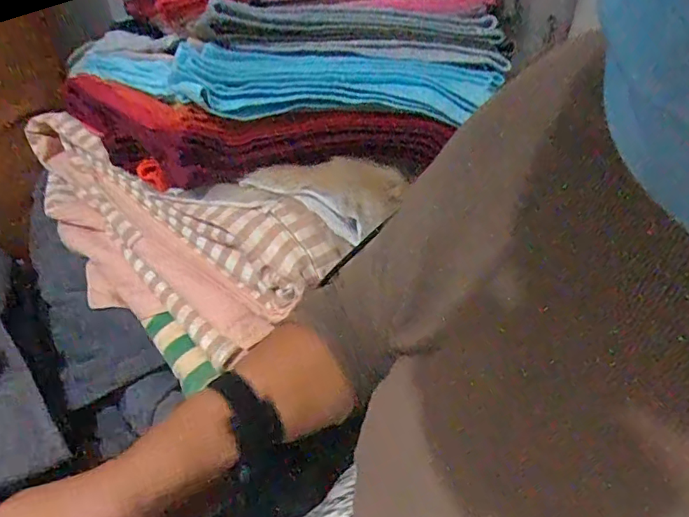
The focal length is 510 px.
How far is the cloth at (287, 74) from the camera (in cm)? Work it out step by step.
Opposite edges: (70, 63), (481, 105)
True span ≈ 41.0 cm
Apparent span = sqrt((481 - 70)^2 + (105 - 63)^2) = 413 px
Depth = focal length * true span / apparent span = 510 * 41.0 / 413 = 50.6 cm
